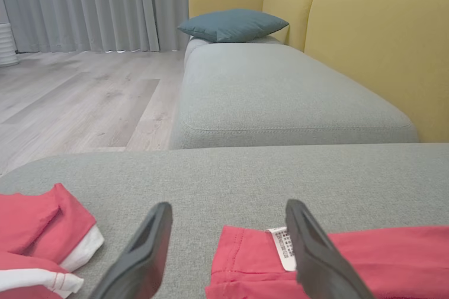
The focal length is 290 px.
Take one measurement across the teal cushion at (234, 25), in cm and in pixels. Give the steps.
Physical span ≈ 64.0 cm
Edge pixels: (179, 25), (286, 25)
Apparent span = 286 − 179 = 107 px
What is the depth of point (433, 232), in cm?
22.0
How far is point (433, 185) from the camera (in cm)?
33.2
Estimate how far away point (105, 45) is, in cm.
338.7
